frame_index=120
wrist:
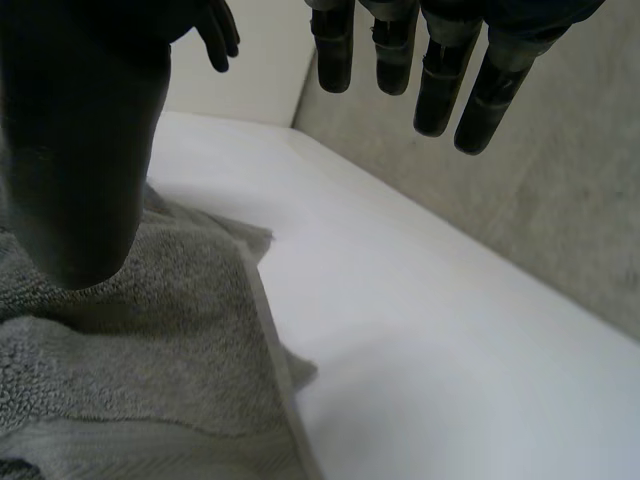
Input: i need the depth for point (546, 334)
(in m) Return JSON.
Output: {"result_m": 0.478}
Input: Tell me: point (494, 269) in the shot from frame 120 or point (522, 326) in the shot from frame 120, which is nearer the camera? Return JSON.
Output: {"result": "point (522, 326) in the shot from frame 120"}
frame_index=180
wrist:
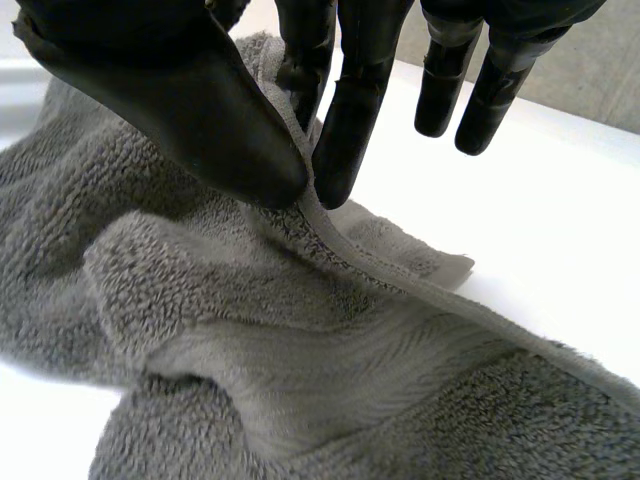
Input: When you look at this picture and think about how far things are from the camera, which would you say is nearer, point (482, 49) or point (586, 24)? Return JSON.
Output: {"result": "point (586, 24)"}
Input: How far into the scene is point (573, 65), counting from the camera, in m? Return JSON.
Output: {"result_m": 0.595}
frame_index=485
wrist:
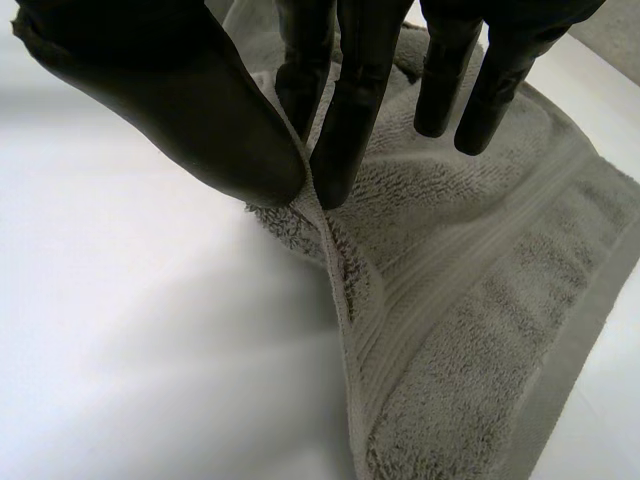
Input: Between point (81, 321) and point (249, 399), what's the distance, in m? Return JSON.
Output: {"result_m": 0.105}
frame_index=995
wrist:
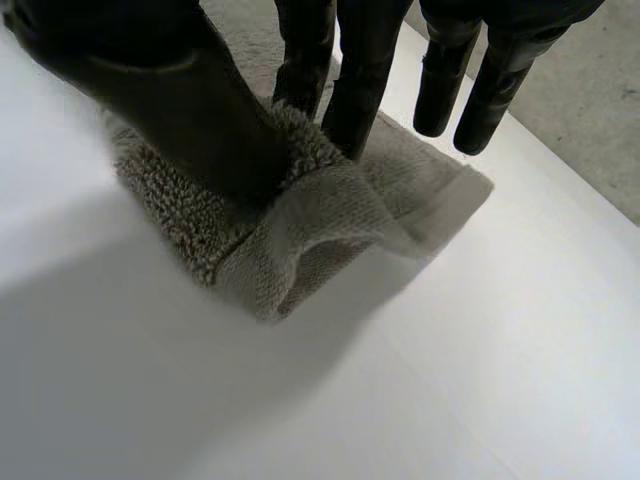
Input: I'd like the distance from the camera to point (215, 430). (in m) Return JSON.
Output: {"result_m": 0.189}
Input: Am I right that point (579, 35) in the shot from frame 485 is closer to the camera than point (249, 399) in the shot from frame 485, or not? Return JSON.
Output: {"result": false}
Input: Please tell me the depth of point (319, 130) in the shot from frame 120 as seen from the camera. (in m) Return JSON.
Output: {"result_m": 0.973}
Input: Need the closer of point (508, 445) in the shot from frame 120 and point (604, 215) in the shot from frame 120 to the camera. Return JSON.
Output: {"result": "point (508, 445) in the shot from frame 120"}
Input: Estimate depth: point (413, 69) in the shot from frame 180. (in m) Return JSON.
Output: {"result_m": 0.760}
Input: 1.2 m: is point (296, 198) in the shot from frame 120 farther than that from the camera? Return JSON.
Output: {"result": false}
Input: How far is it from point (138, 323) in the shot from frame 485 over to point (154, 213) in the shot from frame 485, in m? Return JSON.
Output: {"result_m": 0.076}
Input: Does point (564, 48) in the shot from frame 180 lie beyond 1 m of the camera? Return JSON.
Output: {"result": false}
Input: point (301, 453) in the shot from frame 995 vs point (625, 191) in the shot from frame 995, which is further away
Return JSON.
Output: {"result": "point (625, 191) in the shot from frame 995"}
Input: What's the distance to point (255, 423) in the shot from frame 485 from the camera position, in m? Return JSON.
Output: {"result_m": 0.208}
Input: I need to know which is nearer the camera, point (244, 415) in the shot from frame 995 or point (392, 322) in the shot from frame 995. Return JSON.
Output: {"result": "point (244, 415) in the shot from frame 995"}
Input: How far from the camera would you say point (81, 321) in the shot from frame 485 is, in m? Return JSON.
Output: {"result_m": 0.221}
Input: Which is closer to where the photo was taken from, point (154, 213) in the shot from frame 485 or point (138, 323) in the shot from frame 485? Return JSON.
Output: {"result": "point (138, 323) in the shot from frame 485"}
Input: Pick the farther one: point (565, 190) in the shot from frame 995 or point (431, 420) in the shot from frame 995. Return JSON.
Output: {"result": "point (565, 190) in the shot from frame 995"}
